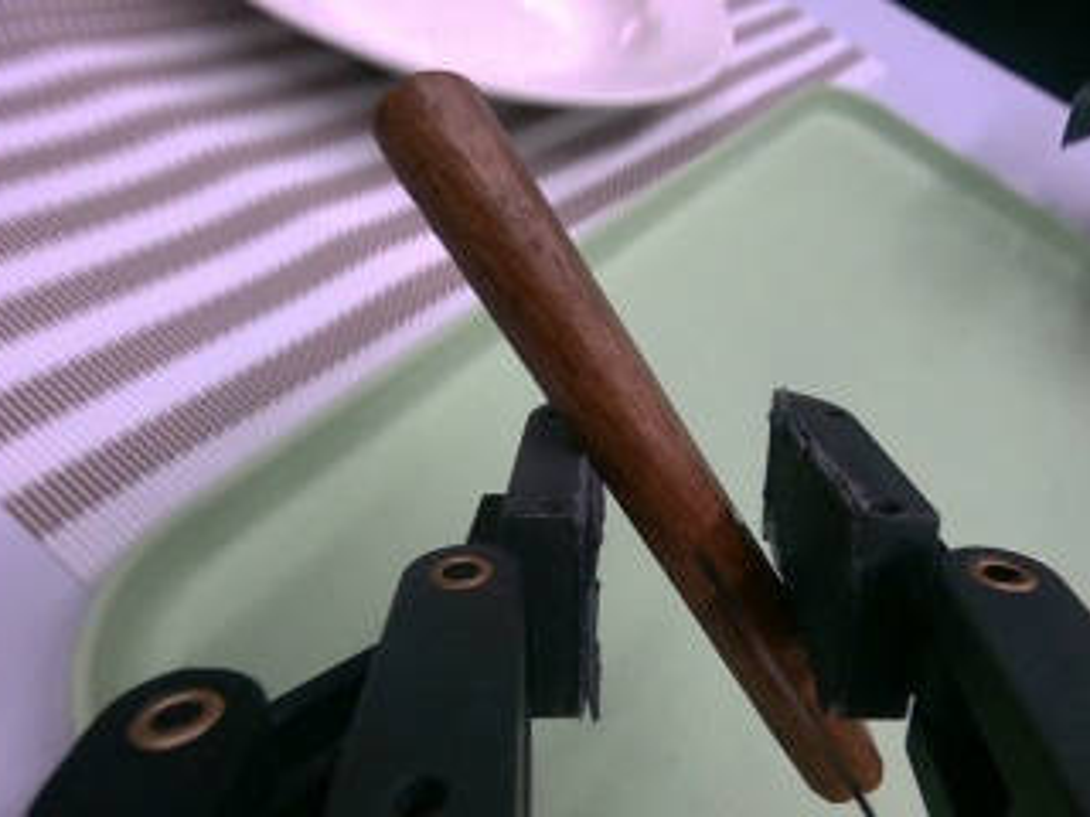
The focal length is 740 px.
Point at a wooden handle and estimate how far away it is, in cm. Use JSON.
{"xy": [458, 165], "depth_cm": 7.9}
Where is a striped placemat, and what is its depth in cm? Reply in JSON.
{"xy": [175, 270], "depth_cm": 18.3}
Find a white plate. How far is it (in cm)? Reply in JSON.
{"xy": [553, 52], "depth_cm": 29.8}
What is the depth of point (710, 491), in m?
0.09
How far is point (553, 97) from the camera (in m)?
0.22
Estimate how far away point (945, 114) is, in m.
0.41
